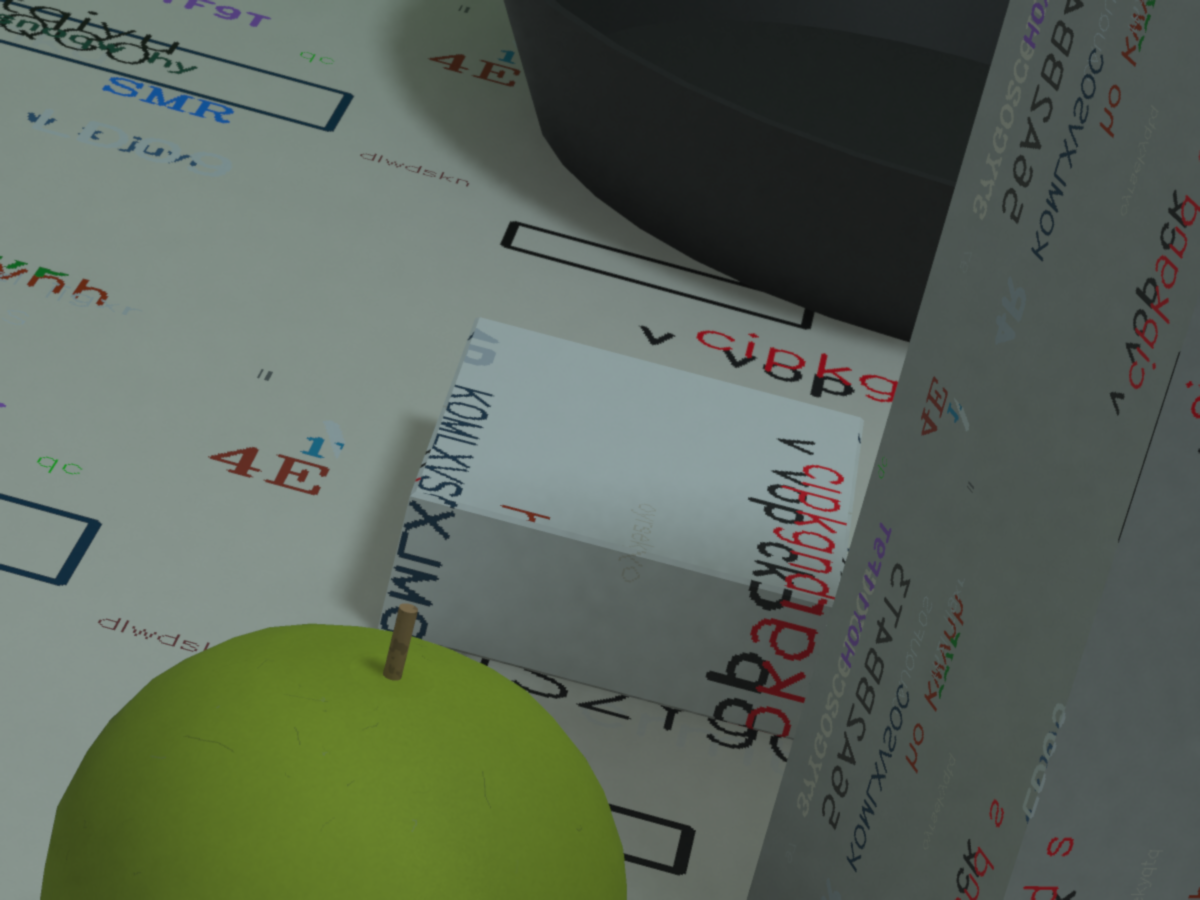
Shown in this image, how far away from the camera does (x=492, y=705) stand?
0.543 meters

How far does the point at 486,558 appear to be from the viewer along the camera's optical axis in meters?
0.699

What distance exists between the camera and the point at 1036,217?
1.893 ft

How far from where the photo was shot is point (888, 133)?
98.6cm

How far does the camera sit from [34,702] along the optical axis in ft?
2.160

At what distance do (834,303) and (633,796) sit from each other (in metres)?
0.225

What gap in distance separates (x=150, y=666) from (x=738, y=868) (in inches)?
4.02

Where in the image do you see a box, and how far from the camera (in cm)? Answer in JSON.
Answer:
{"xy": [629, 527], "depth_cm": 70.3}

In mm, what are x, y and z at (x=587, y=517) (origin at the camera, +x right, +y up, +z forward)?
(-2, -11, 703)

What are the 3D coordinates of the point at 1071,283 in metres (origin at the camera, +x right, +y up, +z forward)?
(0.065, 0.023, 0.567)

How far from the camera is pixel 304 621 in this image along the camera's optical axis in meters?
0.704

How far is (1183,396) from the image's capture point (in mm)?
543

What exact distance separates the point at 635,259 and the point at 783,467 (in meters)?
0.155

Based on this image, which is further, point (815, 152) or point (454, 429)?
point (815, 152)

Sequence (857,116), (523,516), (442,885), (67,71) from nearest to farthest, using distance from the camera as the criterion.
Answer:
(442,885), (523,516), (67,71), (857,116)

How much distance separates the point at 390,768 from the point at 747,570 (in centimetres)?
18.2

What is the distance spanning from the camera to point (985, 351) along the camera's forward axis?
589 millimetres

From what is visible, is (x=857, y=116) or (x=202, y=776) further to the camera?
(x=857, y=116)
